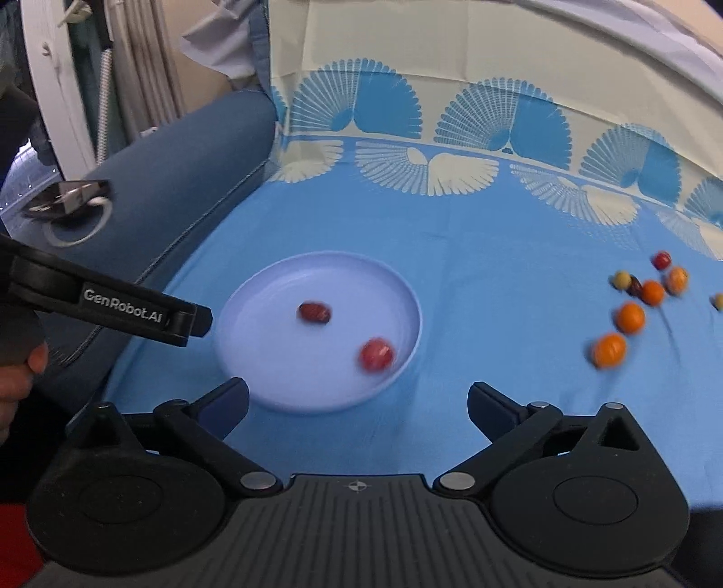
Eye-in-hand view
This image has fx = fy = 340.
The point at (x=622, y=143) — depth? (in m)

about 0.472 metres

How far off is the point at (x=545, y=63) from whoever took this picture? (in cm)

about 44.5 centimetres

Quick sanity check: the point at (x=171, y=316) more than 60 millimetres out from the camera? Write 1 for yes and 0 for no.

1

